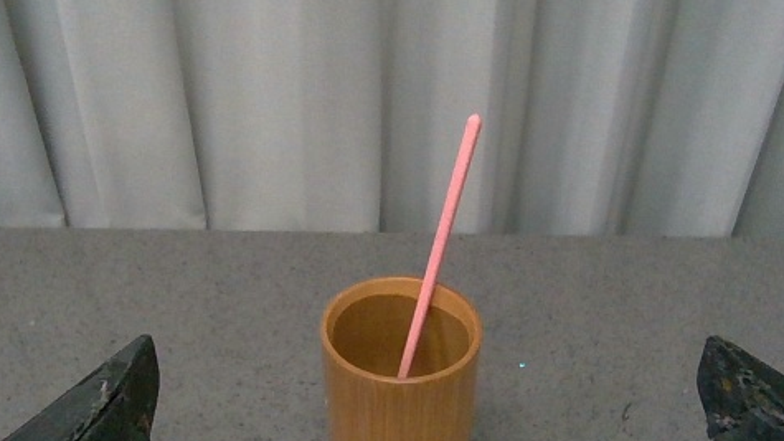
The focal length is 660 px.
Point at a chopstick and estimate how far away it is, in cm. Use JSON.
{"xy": [439, 245], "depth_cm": 35.6}
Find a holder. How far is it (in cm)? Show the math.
Pixel: (398, 422)
Edges: (329, 410), (472, 410)
Apparent size = 472 - 329 = 143 px
Actual size ≈ 7.4 cm
Distance from the camera = focal length · actual size / apparent size = 660 · 7.4 / 143 = 34.2 cm
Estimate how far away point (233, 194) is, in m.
0.65
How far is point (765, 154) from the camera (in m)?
0.65
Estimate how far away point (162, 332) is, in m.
0.52
